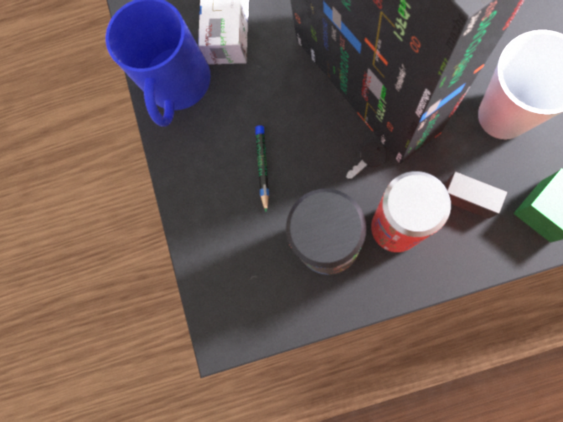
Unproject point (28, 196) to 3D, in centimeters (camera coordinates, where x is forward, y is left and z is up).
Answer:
(131.9, 69.7, 4.0)

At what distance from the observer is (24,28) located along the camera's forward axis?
55.88 inches

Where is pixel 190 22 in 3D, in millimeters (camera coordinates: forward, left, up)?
(564, 109, 227)

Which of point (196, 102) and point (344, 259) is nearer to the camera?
point (344, 259)

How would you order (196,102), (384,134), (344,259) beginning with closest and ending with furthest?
(344,259)
(384,134)
(196,102)

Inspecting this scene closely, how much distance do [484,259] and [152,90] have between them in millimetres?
378

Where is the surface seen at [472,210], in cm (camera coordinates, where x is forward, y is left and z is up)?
(47.6, -20.0, 0.0)

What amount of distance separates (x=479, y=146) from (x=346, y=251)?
0.230 metres

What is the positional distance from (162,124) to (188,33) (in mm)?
95

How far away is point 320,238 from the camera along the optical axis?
376 millimetres

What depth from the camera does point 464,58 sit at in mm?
299

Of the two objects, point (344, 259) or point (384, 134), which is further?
point (384, 134)

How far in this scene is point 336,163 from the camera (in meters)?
0.511

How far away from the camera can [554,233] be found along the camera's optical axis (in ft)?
1.461

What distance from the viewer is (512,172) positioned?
0.486 m

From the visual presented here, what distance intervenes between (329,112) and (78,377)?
3.415 ft

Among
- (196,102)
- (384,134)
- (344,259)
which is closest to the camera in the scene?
(344,259)

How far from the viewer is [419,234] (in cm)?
35.7

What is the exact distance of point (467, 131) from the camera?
1.642 feet

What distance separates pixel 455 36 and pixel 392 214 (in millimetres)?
145

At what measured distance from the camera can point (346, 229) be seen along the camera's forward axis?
0.375 metres

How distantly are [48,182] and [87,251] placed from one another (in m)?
0.231

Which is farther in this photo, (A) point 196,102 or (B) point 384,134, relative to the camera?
(A) point 196,102
